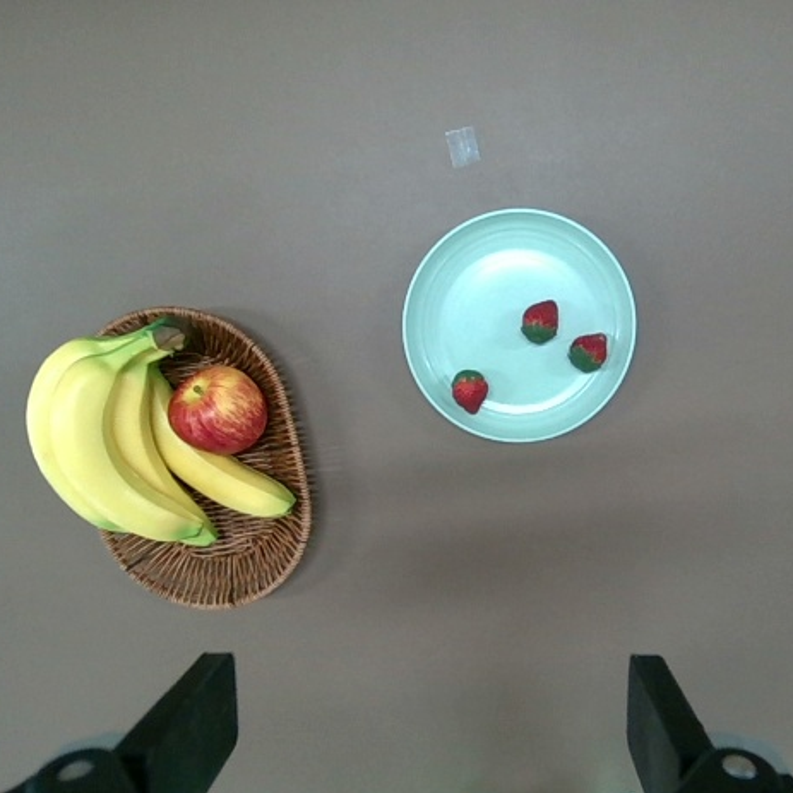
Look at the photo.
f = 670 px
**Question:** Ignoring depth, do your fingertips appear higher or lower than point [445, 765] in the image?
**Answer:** In the image, the fingertips appear higher than point [445, 765].

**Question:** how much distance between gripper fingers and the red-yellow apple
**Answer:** Measured at the fingertips, my distance to the red-yellow apple is 0.439 m.

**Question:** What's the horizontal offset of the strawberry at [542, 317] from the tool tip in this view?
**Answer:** The sideways correction needed to align the end effector with the strawberry at [542, 317] is 0.064 m right.

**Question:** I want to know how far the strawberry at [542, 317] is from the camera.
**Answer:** In this image, the depth of the strawberry at [542, 317] is roughly 0.555 m.

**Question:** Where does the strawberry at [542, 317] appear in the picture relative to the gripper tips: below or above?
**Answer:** The strawberry at [542, 317] appears above the gripper tips in the picture.

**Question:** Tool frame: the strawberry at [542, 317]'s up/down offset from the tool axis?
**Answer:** The up/down move of the end effector in its own frame that lines it up with the strawberry at [542, 317] is 0.112 m up.

